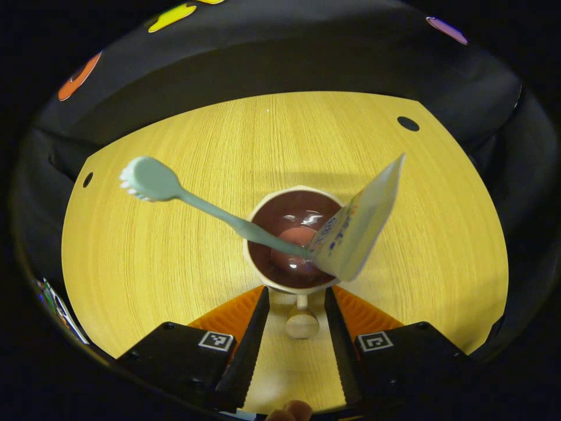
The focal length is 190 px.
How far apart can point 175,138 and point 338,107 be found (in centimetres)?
29.0

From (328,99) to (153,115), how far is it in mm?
355

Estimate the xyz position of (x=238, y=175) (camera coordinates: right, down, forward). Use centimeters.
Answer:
(-5.3, -5.0, 23.4)

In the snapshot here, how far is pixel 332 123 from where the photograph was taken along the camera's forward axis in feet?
0.88

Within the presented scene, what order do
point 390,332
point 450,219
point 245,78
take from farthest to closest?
point 245,78, point 450,219, point 390,332

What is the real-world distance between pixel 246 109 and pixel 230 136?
81 millimetres

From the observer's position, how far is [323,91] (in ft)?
1.01

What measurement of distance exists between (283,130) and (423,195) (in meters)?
0.23

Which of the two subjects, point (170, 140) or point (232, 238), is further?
point (170, 140)

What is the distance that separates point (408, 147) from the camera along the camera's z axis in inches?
9.72

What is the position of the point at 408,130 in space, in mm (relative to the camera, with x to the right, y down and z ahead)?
(224, -167, 264)

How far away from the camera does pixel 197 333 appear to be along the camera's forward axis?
2.51 inches

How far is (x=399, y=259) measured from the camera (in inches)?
7.03

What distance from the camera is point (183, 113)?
0.30 meters

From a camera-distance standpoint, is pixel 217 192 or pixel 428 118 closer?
pixel 217 192

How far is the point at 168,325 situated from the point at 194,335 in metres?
0.02

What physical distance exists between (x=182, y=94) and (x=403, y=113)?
1.446 feet

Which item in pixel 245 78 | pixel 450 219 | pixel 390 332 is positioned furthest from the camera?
pixel 245 78

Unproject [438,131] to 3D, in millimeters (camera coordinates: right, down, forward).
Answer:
(322, -195, 268)

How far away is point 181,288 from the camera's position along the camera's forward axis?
0.18m

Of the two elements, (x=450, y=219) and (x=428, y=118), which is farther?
(x=428, y=118)

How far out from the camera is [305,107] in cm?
28.5

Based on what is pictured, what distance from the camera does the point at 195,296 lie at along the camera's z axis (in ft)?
0.59
